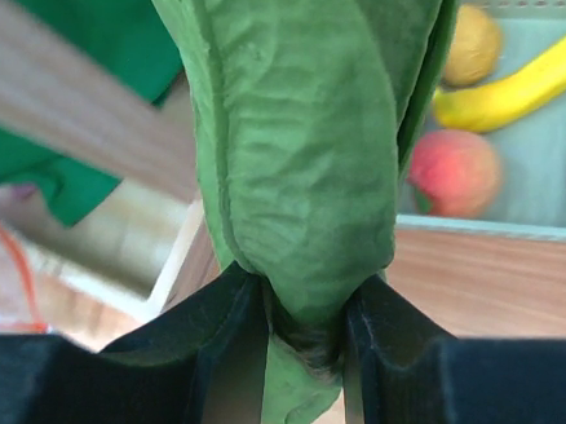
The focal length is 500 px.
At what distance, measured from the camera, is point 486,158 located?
341 mm

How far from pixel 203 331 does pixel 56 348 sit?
0.149 ft

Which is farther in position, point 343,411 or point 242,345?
point 343,411

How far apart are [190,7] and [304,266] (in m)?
0.05

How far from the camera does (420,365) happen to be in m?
0.04

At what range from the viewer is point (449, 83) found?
1.282 ft

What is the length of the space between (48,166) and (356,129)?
449mm

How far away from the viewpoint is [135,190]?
1.568 ft

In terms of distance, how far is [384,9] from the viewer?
0.284ft

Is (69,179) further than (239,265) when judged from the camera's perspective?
Yes

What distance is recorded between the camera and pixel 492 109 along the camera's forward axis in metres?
0.37

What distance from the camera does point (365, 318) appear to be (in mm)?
88

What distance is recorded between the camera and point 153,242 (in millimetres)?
461

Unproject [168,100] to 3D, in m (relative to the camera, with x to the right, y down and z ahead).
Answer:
(-0.109, -0.107, 0.487)

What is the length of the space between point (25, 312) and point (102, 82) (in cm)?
30.4

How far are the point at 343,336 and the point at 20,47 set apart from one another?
192mm

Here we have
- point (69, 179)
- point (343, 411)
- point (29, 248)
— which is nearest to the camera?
point (343, 411)

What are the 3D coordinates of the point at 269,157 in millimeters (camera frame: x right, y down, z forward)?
(-2, -10, 92)

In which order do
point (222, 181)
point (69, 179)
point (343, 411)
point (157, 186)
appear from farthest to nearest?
1. point (69, 179)
2. point (343, 411)
3. point (157, 186)
4. point (222, 181)

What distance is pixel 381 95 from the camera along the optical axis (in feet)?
0.27

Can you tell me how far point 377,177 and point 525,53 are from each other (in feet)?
1.26

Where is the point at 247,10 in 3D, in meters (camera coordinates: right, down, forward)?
(-0.006, -0.031, 0.077)

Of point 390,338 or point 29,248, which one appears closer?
point 390,338
